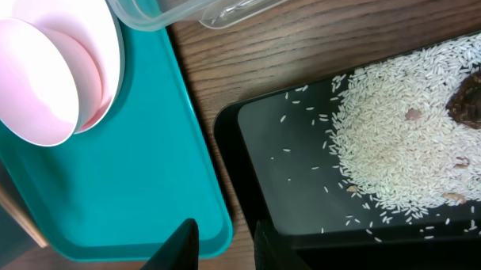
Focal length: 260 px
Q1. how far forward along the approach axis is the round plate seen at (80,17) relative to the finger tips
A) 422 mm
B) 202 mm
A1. B

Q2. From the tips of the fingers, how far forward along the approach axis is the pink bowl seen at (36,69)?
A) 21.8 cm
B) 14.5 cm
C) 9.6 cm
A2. A

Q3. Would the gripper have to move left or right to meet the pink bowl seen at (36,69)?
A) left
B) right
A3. A

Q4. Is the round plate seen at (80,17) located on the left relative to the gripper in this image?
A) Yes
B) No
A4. A

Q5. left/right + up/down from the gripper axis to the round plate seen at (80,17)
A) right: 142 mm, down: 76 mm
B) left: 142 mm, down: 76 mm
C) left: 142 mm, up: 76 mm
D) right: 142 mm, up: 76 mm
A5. C

